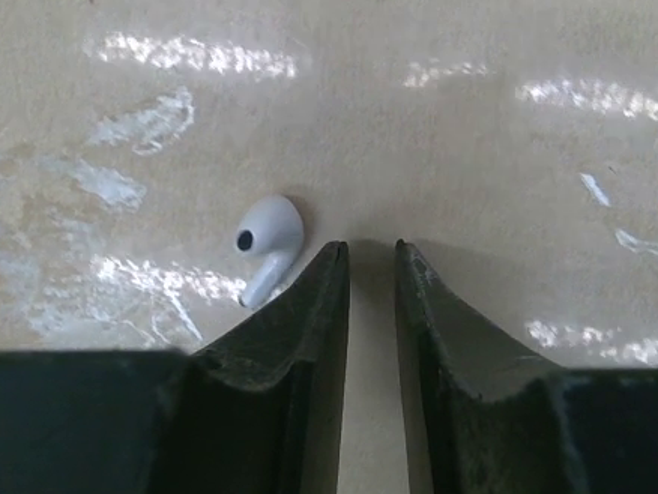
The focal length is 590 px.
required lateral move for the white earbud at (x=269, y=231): left
